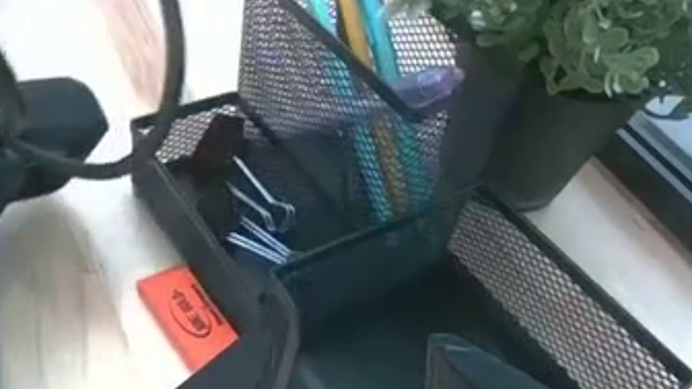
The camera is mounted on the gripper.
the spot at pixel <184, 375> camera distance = 23.9 centimeters
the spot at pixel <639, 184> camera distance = 36.5 centimeters
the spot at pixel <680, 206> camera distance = 34.7 centimeters
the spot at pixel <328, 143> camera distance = 28.5 centimeters
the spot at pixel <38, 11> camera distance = 38.1 centimeters
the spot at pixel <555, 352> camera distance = 26.4 centimeters
